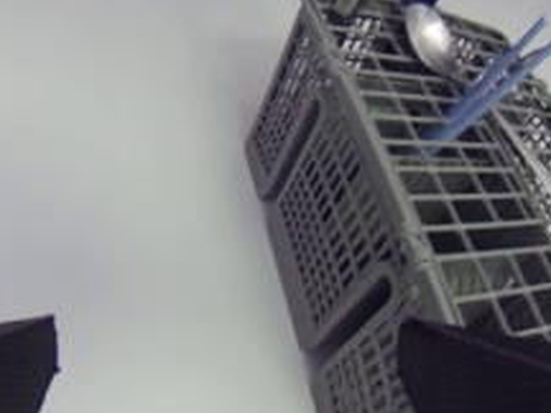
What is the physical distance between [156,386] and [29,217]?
11.4 cm

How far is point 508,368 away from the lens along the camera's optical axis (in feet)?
0.234

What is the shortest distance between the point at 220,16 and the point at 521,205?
0.315 meters

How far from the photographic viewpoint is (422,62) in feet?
0.910

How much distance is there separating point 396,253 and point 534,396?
0.154m

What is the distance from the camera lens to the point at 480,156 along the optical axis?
25.3cm

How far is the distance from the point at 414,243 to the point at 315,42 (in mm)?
120

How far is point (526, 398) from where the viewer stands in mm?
66

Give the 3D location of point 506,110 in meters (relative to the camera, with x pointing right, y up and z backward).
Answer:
(0.120, 0.048, -0.280)

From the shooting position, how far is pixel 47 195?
30.5 cm

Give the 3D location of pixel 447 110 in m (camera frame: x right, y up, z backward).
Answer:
(0.080, 0.043, -0.257)

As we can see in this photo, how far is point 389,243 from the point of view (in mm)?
223

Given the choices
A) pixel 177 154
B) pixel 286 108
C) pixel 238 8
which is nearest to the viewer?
pixel 286 108

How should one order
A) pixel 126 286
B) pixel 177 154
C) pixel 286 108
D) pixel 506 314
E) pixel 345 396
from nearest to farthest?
pixel 506 314 < pixel 345 396 < pixel 126 286 < pixel 286 108 < pixel 177 154

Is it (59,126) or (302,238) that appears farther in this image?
(59,126)

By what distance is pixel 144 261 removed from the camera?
30.2 centimetres

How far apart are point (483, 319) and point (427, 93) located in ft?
0.369

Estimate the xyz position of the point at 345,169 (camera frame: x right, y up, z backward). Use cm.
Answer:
(3.1, 1.6, -25.6)

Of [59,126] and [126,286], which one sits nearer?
[126,286]

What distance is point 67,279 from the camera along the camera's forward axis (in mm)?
280

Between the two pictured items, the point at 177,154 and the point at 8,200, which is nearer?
the point at 8,200

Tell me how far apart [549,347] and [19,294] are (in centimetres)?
25.4

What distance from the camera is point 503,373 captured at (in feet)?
0.237
